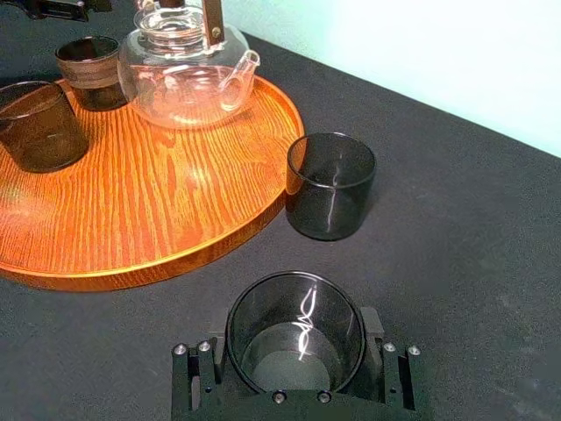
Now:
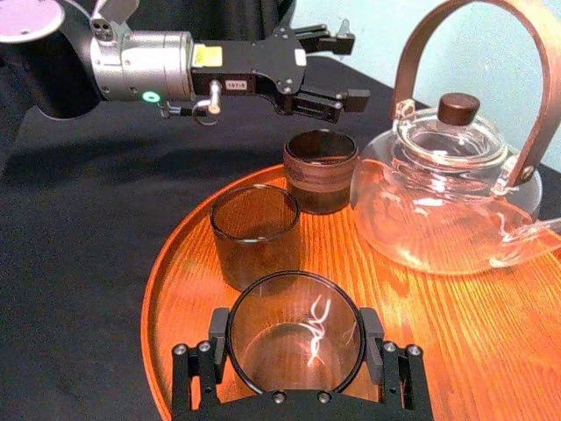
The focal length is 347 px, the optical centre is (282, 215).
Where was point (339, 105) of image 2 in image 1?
[82, 3]
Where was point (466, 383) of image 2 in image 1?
[207, 182]
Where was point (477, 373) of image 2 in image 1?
[214, 175]
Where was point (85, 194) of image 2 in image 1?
out of view
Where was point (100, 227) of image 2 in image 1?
out of view
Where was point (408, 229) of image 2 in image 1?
[160, 95]
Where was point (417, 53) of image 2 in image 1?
out of view
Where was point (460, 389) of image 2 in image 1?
[202, 186]
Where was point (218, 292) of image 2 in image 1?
[15, 177]
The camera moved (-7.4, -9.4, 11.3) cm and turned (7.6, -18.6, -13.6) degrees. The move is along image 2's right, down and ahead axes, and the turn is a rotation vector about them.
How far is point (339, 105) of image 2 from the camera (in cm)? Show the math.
Match in image 1: (82, 3)
Lens distortion: small
With the camera's turn undone = (82, 3) rotated by (-7.6, 18.6, 13.6) degrees = (259, 56)
Parallax in x = 259 - 339 = -80 px
Pixels from centre = 259 - 282 = -23 px
Depth = (focal length × move right - pixels from centre × move ahead) / parallax = (347 × (-7.4) - (-23) × 11.3) / (-80) = (-2567.8 - (-259.9)) / (-80) = -2307.9 / (-80) = 28.8 cm
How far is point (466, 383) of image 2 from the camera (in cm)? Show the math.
Match in image 1: (207, 182)
Lens distortion: small
With the camera's turn undone = (207, 182) rotated by (-7.6, 18.6, 13.6) degrees = (324, 225)
Parallax in y = 225 - 383 = -158 px
Pixels from centre = 225 - 215 = 10 px
Depth = (focal length × move down - pixels from centre × move ahead) / parallax = (347 × (-9.4) - 10 × 11.3) / (-158) = (-3261.8 - 113) / (-158) = -3374.8 / (-158) = 21.4 cm
